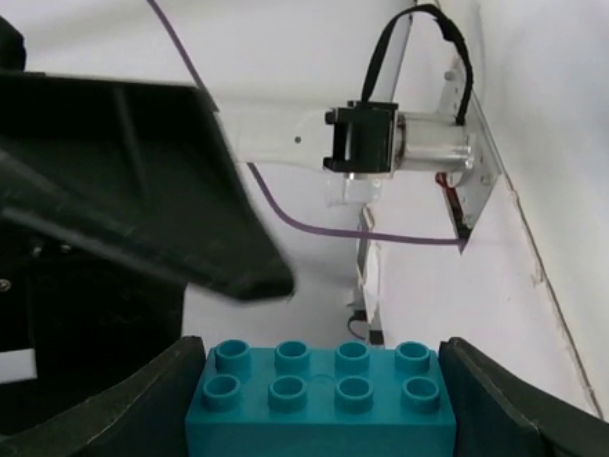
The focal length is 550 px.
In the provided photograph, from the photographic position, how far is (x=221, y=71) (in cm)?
95.3

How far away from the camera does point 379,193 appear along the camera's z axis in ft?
3.39

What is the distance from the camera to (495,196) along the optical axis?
0.54 meters

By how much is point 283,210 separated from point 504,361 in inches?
28.80

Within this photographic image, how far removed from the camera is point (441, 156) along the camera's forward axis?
59.8 centimetres

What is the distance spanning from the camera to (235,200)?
0.13m

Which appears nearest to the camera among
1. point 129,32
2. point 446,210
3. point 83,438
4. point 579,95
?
point 83,438

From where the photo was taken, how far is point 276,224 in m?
1.21

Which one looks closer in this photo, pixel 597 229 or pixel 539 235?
pixel 597 229

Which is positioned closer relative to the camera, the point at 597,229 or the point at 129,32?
the point at 597,229

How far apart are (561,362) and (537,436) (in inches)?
14.83

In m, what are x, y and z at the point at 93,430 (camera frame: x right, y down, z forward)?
(-0.033, 0.031, 0.084)

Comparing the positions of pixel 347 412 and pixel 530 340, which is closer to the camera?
pixel 347 412

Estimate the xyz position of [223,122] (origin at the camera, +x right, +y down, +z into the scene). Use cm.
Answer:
(-8.2, -10.8, 56.9)

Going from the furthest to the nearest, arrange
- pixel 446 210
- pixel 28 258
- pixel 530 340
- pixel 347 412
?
pixel 446 210, pixel 530 340, pixel 28 258, pixel 347 412

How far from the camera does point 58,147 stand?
0.14m

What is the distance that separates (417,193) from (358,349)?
26.54 inches

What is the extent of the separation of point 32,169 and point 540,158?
0.43 meters

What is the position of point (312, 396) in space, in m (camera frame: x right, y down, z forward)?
(0.002, 0.040, 0.127)

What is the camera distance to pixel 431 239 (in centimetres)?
71.6

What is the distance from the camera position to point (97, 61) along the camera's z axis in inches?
36.47

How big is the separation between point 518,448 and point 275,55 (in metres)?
0.91

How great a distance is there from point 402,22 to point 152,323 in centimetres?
82.3
